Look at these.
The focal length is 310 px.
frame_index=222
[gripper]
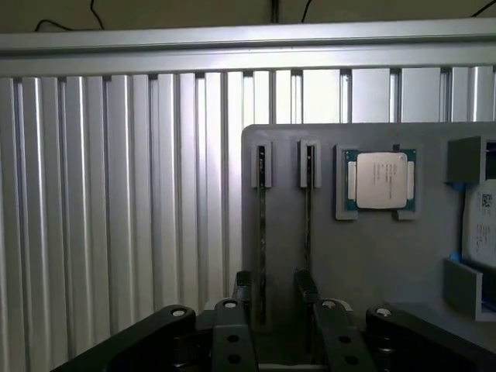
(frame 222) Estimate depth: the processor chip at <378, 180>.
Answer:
Around 22.8 cm.
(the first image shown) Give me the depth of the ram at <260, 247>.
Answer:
That's 23.8 cm.
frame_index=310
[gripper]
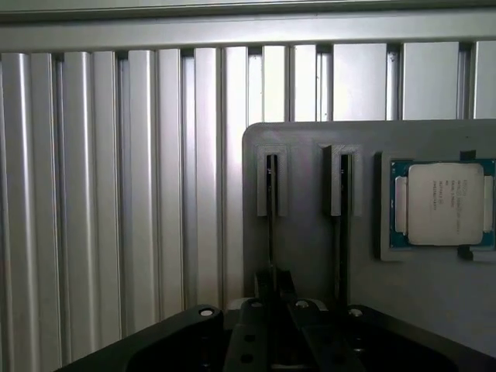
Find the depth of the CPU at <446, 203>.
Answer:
15.5 cm.
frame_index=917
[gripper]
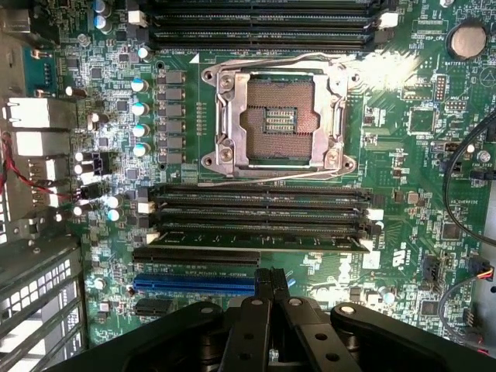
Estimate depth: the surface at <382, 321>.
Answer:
Its depth is about 9.4 cm.
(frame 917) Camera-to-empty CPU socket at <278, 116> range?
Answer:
It's about 19.8 cm away.
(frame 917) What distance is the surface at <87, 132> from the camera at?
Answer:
20.8 cm from the camera.
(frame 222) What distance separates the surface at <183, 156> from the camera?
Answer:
About 25.6 cm.
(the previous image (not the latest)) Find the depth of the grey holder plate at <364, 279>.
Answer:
17.3 cm.
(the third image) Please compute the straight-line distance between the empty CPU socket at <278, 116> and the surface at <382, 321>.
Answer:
approx 13.8 cm
